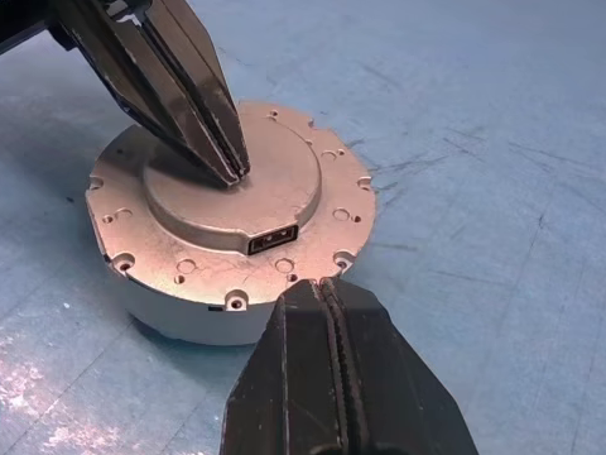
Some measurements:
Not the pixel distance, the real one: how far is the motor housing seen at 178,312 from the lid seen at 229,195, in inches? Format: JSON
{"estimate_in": 1.5}

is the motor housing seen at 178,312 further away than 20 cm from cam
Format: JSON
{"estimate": false}

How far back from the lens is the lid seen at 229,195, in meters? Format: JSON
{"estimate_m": 0.153}

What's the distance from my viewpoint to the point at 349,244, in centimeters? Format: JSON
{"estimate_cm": 15.6}

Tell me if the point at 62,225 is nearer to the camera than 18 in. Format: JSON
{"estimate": true}

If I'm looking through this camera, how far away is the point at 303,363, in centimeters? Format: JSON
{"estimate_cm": 7.0}

